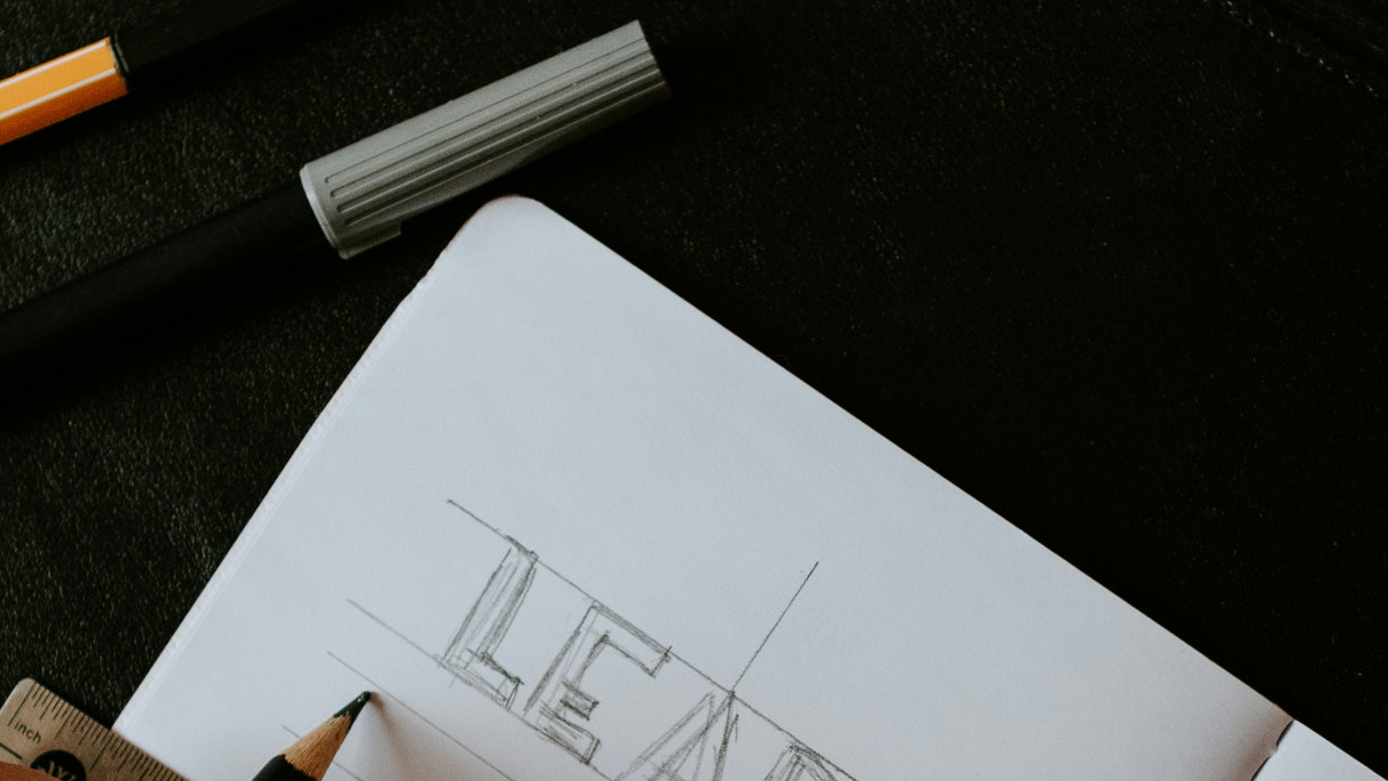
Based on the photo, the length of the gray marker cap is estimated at 0.051 m.
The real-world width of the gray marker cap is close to 0.011 m.
